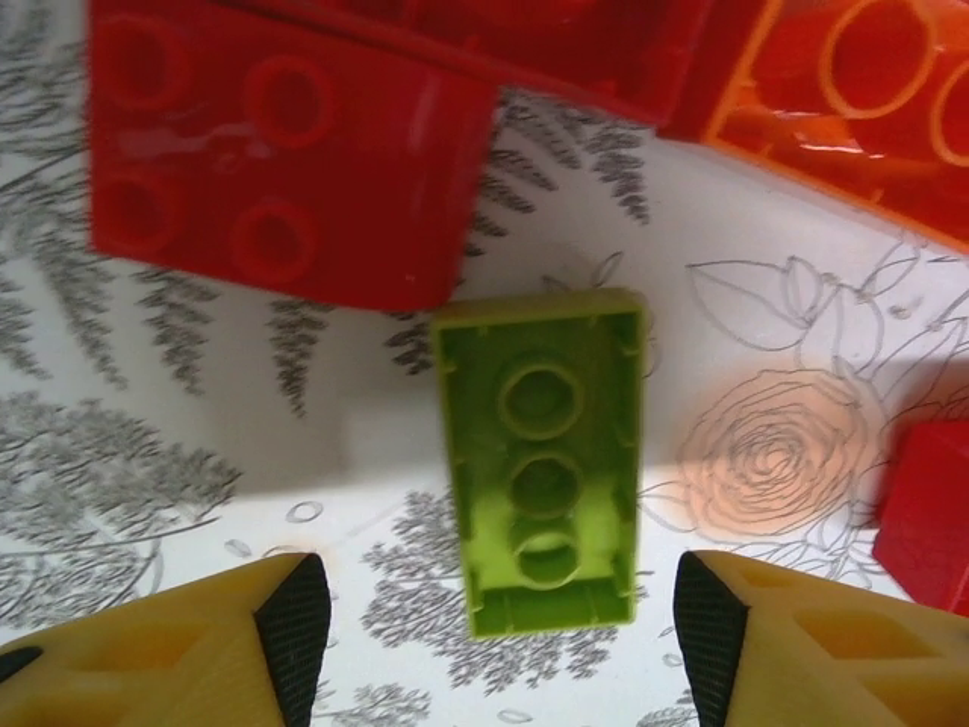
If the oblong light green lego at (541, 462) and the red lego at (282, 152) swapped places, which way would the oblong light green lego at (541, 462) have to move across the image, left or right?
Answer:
left
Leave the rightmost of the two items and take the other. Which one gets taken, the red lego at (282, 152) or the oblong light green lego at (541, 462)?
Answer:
the red lego
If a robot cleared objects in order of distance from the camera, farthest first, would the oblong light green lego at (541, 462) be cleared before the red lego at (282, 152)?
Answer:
yes
